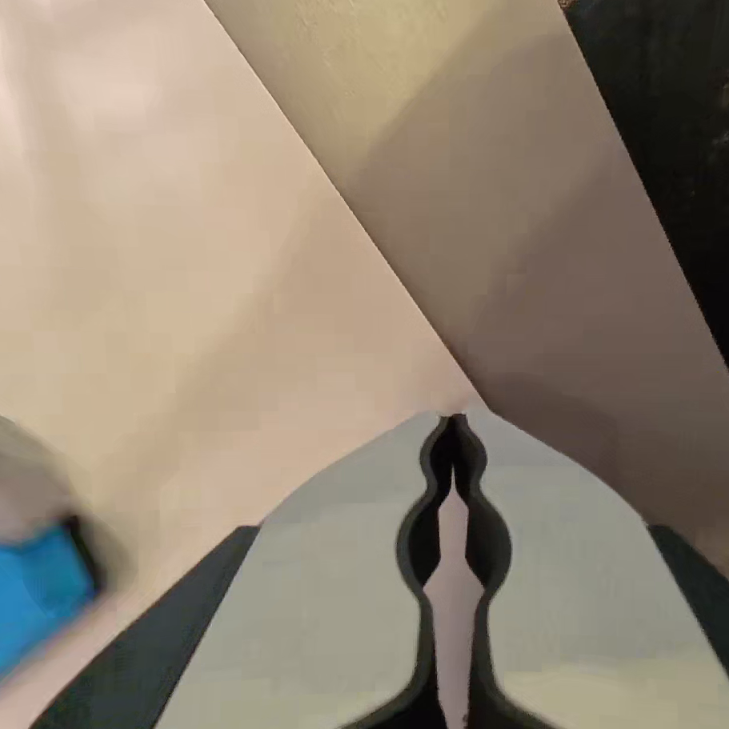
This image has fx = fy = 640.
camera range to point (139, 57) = 20.3 cm.
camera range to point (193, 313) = 17.5 cm.
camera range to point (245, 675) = 7.0 cm.
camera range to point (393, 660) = 7.0 cm.
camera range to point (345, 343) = 16.0 cm.
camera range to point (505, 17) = 17.3 cm.
